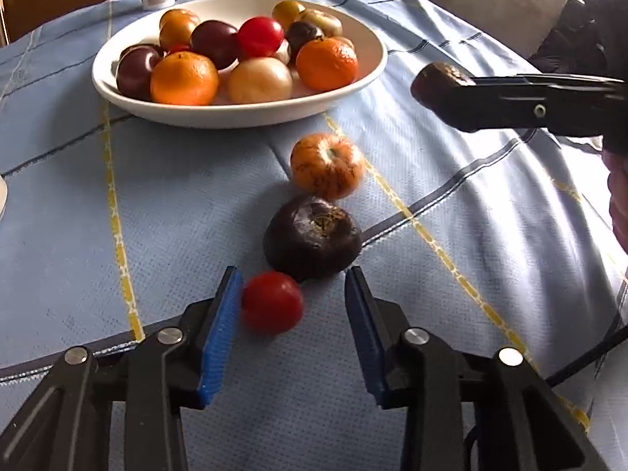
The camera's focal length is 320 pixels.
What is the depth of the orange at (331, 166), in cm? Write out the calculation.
Actual size ≈ 4.1 cm
Opposite edges: (292, 151), (363, 179)
Size in the image = √((363 − 292)² + (179 − 151)²) = 76 px
Distance from the camera = focal length × actual size ÷ size in the image = 320 × 4.1 ÷ 76 = 17.3 cm
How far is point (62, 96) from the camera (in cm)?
24.7
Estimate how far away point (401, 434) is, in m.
0.101
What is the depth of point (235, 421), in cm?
10.5
